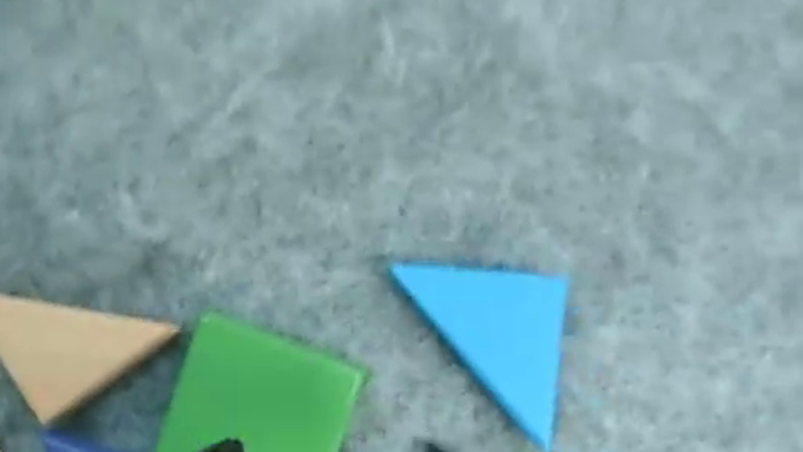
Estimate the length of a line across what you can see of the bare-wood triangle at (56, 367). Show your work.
Physical size: about 2.4 cm
Edge pixels: (47, 423), (67, 307)
Size in the image = sqrt((67 - 47)^2 + (423 - 307)^2) = 118 px
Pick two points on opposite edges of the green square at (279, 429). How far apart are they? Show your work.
Physical size: about 3.5 cm
Edge pixels: (175, 391), (338, 451)
Size in the image = sqrt((338 - 175)^2 + (451 - 391)^2) = 174 px
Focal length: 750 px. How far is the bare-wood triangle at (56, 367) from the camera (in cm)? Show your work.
Depth = focal length * physical size / size in the image = 750 * 2.4 / 118 = 15.3 cm
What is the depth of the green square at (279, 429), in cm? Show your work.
Depth = focal length * physical size / size in the image = 750 * 3.5 / 174 = 15.1 cm
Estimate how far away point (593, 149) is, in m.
0.152
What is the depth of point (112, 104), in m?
0.160
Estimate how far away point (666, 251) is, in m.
0.152
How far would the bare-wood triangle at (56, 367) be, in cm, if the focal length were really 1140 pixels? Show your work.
Depth = focal length * physical size / size in the image = 1140 * 2.4 / 118 = 23.2 cm
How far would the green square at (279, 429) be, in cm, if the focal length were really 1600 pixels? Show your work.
Depth = focal length * physical size / size in the image = 1600 * 3.5 / 174 = 32.2 cm
